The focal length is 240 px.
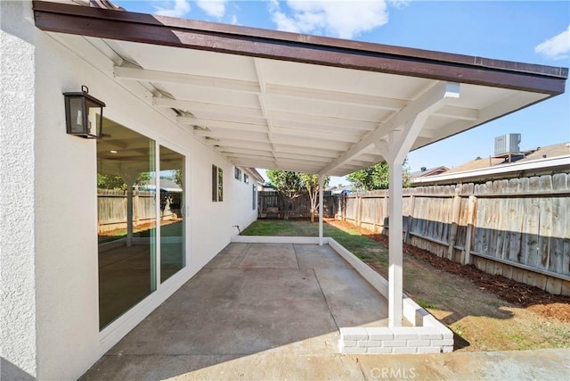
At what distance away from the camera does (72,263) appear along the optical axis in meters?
2.05

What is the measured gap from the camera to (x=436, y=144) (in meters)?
3.74

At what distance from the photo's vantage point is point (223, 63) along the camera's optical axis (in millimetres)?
2240

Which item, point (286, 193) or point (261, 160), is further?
point (286, 193)

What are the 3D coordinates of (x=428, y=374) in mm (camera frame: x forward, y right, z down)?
(2199, 1319, 1683)

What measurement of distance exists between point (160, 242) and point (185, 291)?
3.37 feet

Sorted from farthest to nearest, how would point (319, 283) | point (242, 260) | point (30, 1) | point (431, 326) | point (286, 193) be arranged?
point (286, 193) > point (242, 260) > point (319, 283) > point (431, 326) > point (30, 1)

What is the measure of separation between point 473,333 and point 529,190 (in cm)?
292

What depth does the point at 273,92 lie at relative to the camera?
2.61 m

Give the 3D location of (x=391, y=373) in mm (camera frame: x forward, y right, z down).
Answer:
(2213, 982, 1685)

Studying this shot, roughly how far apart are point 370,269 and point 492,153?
1485 centimetres

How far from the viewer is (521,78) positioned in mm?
1941

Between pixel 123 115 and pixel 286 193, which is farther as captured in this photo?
pixel 286 193

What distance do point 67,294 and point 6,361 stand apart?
0.48m

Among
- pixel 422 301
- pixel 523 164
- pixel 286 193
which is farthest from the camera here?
pixel 286 193

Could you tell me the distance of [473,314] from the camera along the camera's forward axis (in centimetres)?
325

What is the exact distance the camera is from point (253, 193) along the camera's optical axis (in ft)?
48.2

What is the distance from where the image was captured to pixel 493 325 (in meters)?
2.98

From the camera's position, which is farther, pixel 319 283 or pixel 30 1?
pixel 319 283

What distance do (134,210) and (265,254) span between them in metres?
4.01

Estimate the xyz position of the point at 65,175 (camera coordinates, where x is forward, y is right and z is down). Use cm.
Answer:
(199, -182, -13)

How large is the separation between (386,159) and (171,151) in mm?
3316

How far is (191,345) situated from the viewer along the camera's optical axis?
2.59 m
